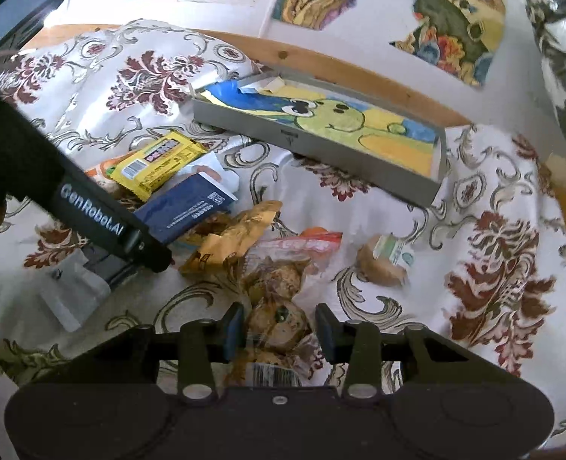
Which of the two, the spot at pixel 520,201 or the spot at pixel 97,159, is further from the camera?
spot at pixel 97,159
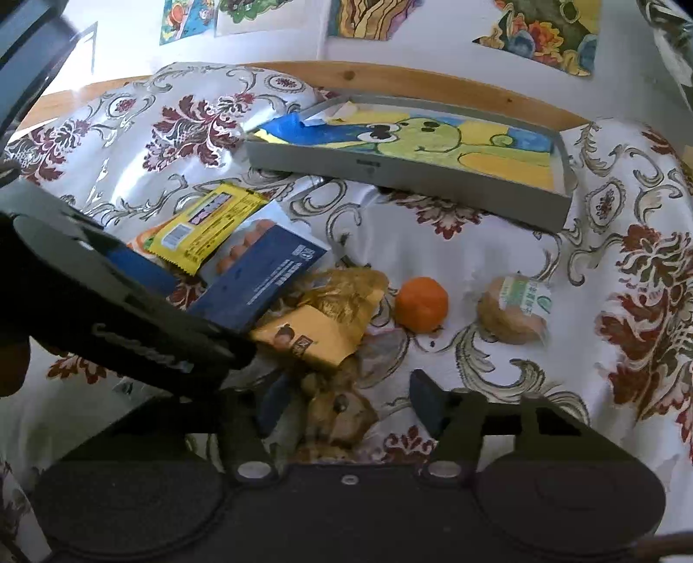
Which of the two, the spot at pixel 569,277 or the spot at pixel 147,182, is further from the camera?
spot at pixel 147,182
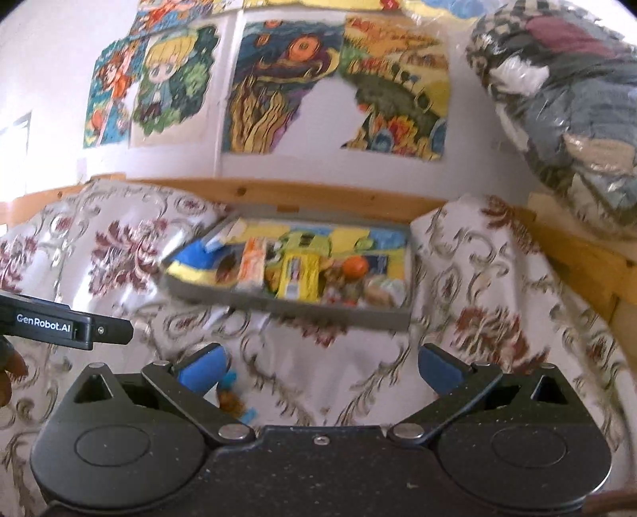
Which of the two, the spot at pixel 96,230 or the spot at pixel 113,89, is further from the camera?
spot at pixel 113,89
